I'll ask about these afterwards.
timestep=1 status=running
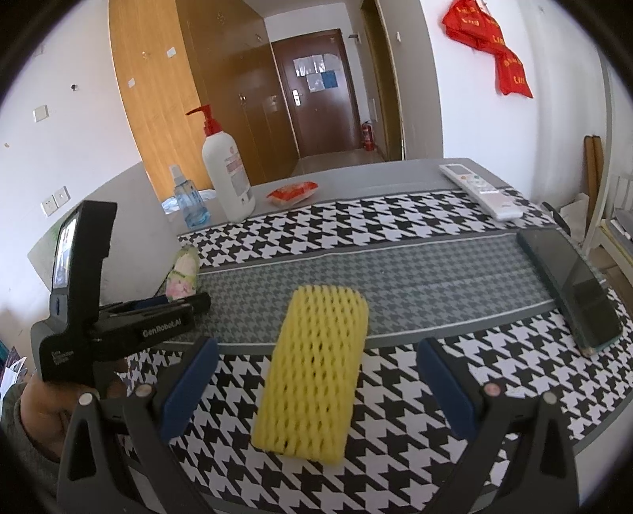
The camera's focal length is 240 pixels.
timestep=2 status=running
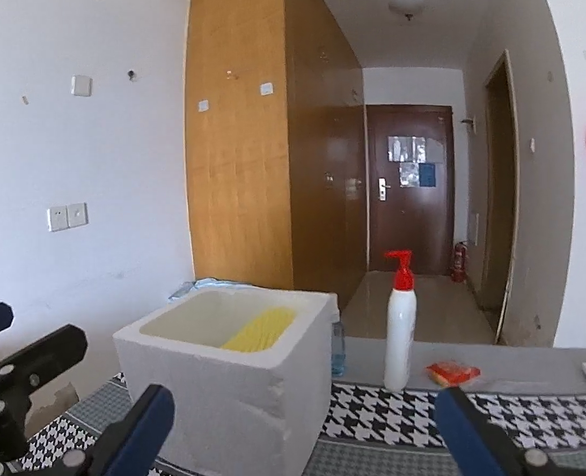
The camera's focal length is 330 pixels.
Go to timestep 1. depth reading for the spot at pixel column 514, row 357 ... 12.0cm
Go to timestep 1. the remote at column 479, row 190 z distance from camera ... 26.3cm
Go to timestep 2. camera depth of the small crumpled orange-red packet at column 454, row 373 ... 40.6cm
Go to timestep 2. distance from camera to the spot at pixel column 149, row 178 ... 143.6cm
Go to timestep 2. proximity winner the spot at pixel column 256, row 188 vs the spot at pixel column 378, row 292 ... the spot at pixel column 256, row 188
